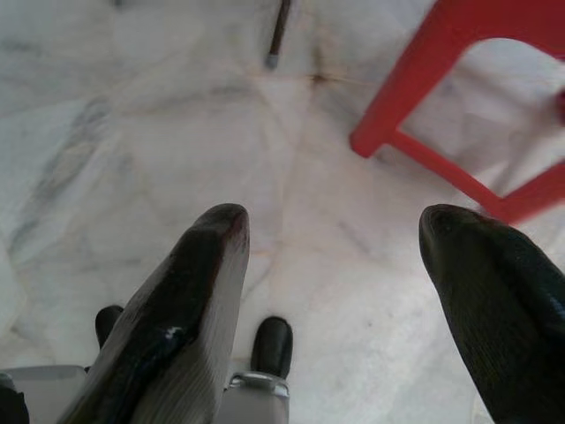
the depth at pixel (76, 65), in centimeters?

82.0 cm.

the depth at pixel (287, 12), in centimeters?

71.8 cm.

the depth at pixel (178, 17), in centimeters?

83.1 cm.

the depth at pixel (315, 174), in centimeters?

67.6 cm.

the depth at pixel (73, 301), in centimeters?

66.5 cm.

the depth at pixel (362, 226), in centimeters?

66.0 cm.

